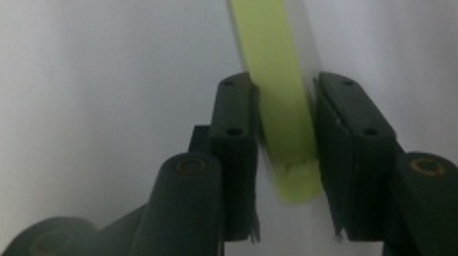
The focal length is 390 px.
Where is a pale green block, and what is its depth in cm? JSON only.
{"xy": [275, 77], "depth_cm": 9.2}
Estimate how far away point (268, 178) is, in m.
0.101
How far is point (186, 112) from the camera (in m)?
0.115
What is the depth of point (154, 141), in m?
0.116
